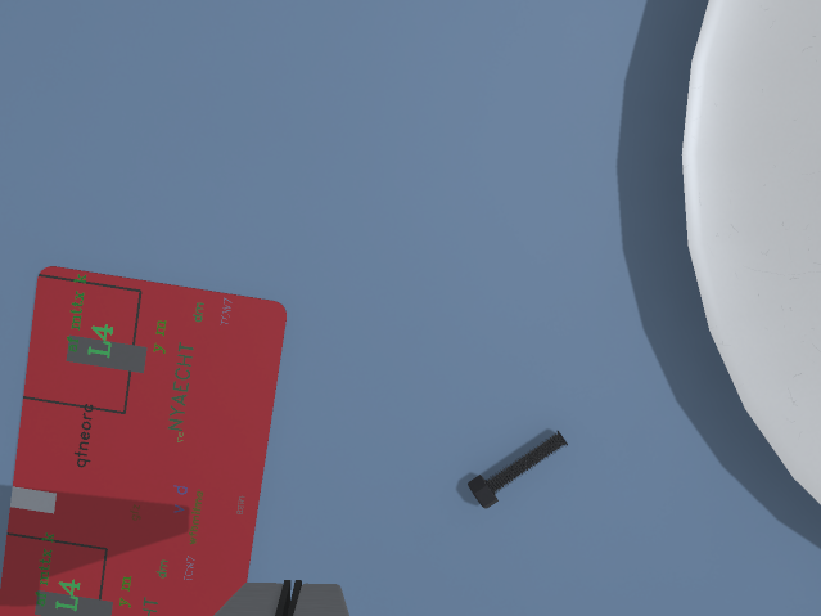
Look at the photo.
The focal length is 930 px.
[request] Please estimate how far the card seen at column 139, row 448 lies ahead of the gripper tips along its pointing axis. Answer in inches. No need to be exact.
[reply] 2in
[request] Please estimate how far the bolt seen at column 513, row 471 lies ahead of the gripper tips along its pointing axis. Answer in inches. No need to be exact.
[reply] 2in
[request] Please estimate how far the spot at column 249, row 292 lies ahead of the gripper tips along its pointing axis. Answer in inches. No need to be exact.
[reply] 2in
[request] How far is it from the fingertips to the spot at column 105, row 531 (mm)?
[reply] 77mm
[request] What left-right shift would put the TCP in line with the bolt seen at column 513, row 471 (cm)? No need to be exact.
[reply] right by 4cm
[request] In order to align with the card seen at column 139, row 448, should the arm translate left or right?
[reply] left
